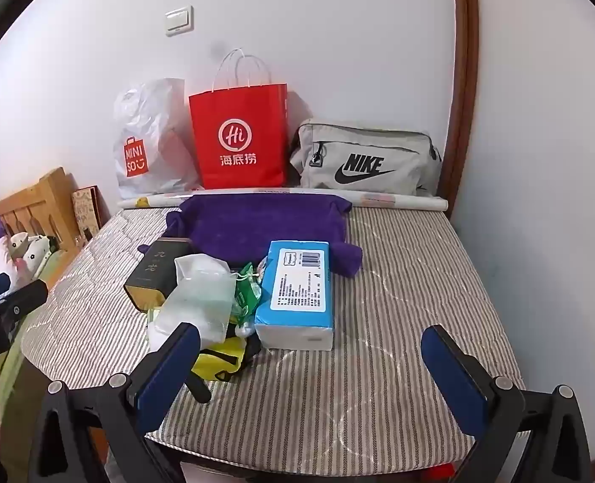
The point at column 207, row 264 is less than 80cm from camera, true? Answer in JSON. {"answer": true}
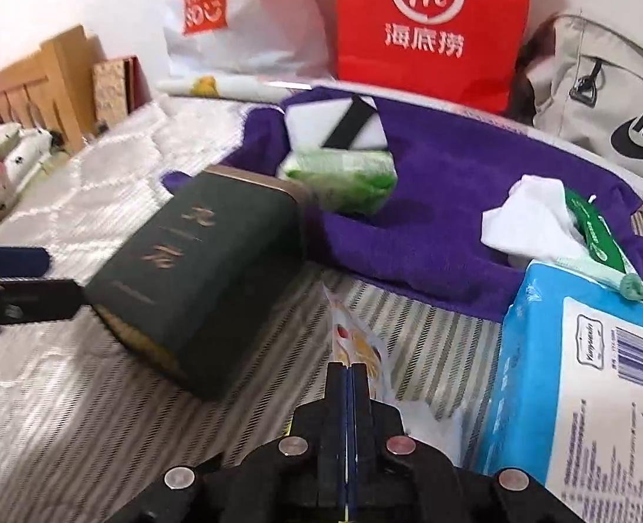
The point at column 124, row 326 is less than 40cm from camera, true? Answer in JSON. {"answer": true}
